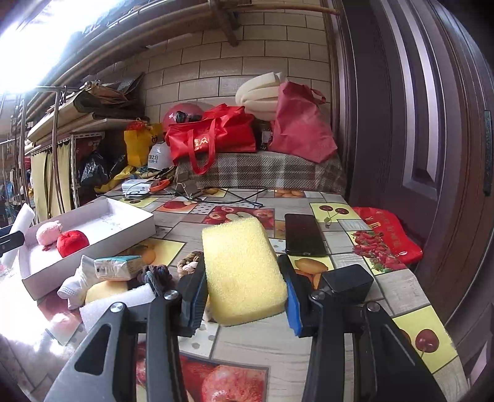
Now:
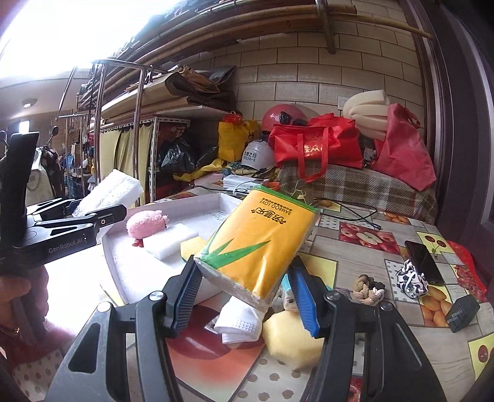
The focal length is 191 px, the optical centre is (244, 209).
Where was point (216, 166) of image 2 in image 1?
[125, 173]
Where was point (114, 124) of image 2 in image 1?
[40, 146]
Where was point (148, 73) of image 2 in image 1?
[62, 94]
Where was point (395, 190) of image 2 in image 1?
[291, 166]
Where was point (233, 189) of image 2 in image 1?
[126, 193]
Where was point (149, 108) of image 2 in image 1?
[65, 128]
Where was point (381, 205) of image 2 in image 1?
[279, 183]
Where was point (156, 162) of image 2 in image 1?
[77, 179]
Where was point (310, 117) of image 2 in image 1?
[205, 111]
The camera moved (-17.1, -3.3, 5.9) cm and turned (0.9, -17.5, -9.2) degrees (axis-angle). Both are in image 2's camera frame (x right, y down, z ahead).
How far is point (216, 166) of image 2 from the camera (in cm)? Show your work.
Same point in image 1: (125, 173)
Lens distortion: too large to triangulate
Depth ≈ 100.9 cm
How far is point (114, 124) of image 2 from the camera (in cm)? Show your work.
Same point in image 1: (40, 146)
Lens distortion: too large to triangulate
Depth ≈ 118.7 cm
